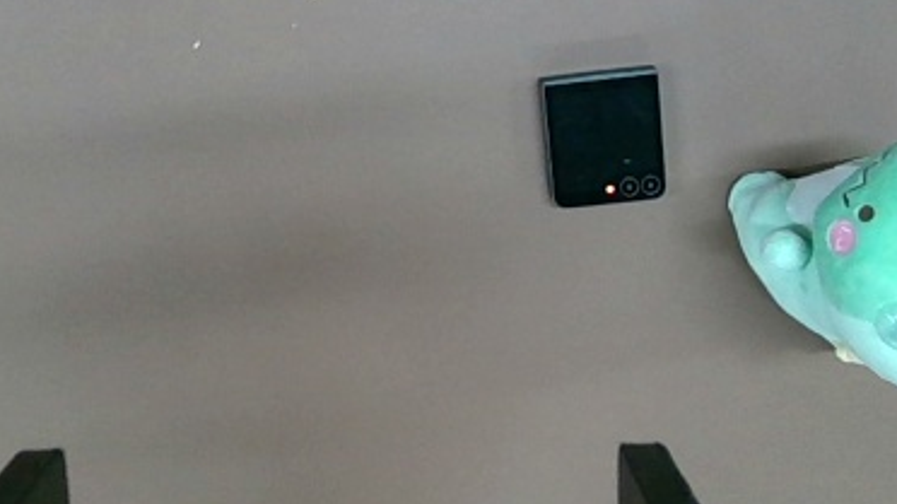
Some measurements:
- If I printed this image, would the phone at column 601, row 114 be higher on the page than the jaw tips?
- Yes.
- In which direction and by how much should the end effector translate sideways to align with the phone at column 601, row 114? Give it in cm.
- Right 13.7 centimeters.
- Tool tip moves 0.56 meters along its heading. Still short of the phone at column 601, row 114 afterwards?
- No.
